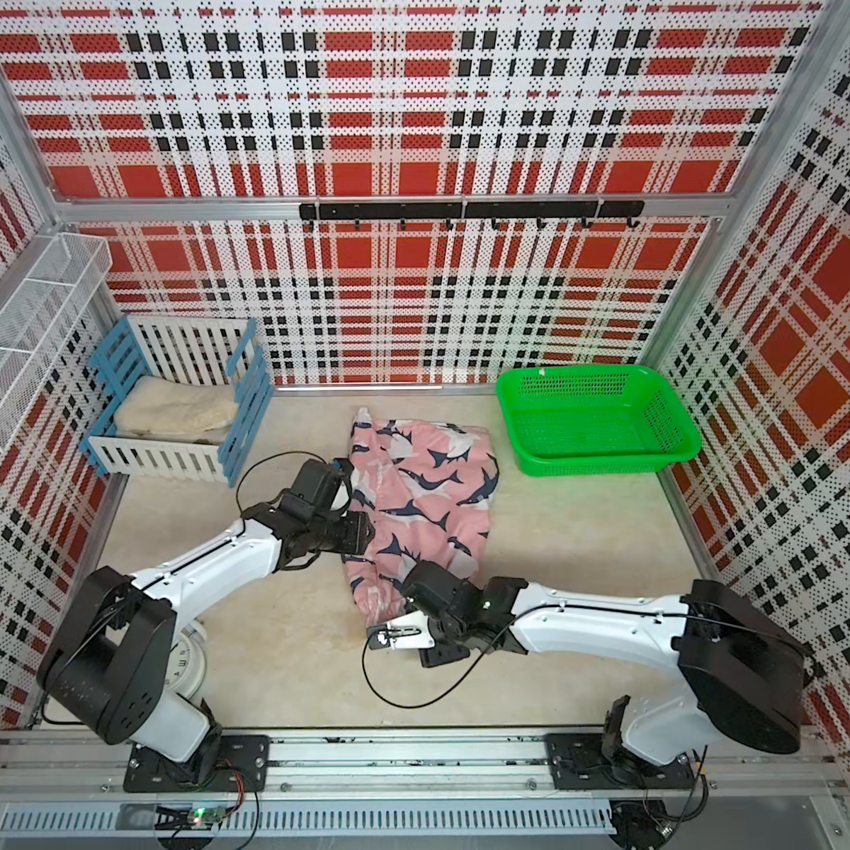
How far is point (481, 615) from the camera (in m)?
0.612
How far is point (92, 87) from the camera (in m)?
0.782
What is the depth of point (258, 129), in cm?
83.2
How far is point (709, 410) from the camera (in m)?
1.018
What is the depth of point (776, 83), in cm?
78.7
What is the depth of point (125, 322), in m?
1.120
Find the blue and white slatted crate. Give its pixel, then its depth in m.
(178, 394), 1.175 m
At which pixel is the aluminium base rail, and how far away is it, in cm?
(268, 789), 73.9 cm
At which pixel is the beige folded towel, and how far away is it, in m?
(151, 406), 1.140 m
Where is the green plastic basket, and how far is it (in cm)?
(589, 421), 119.5 cm
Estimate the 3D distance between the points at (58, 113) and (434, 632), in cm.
97.7
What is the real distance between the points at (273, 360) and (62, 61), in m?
0.646
